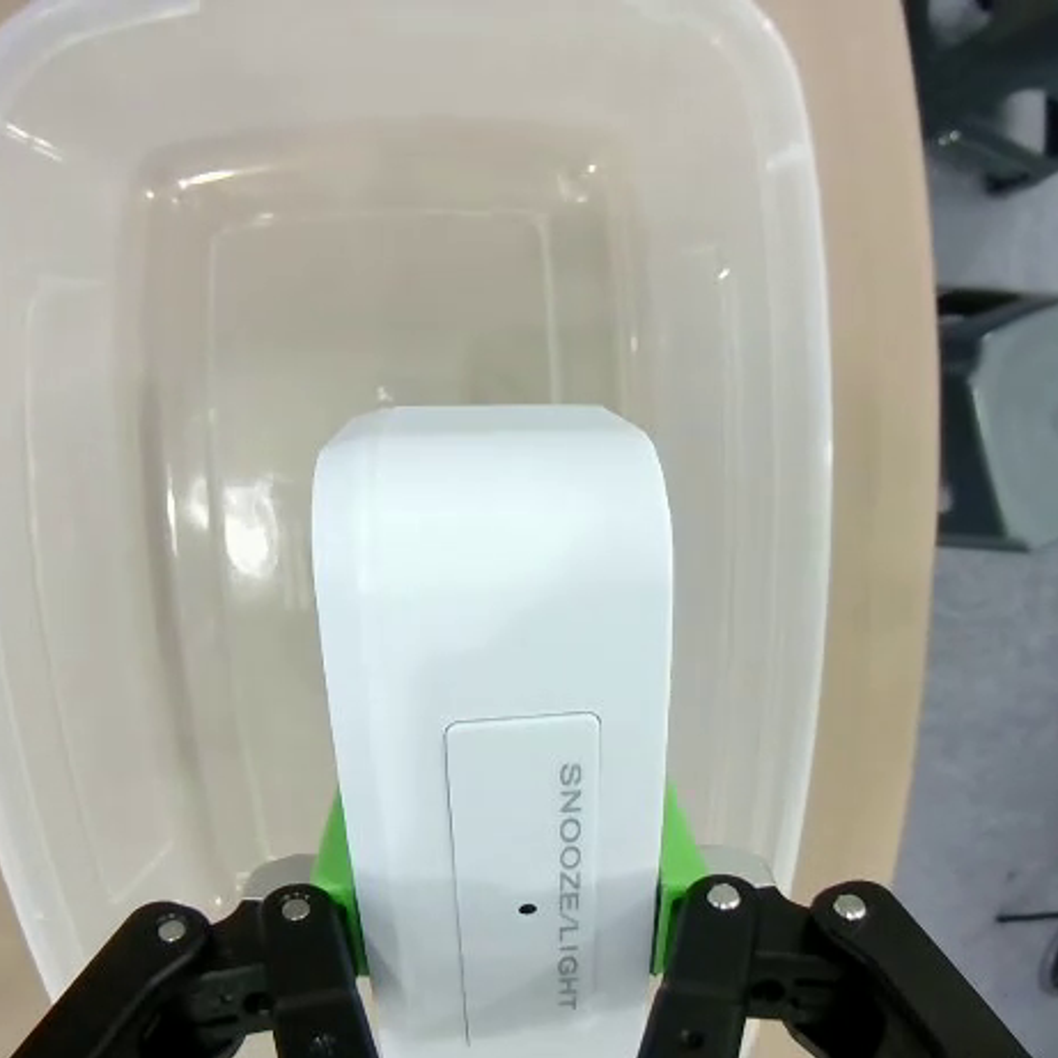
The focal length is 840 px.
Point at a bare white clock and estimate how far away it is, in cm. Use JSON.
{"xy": [494, 712], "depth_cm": 11.1}
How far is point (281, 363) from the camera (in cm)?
26.8
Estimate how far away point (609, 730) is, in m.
0.113
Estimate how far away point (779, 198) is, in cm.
18.0
